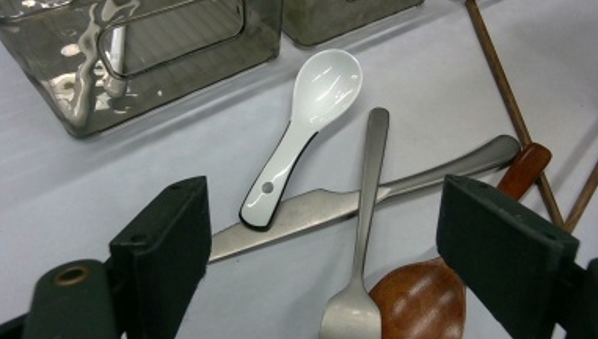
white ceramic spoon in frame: yes
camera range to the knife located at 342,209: 18.3 cm
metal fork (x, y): 361,244
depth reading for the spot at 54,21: 14.2 cm
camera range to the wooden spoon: 14.4 cm
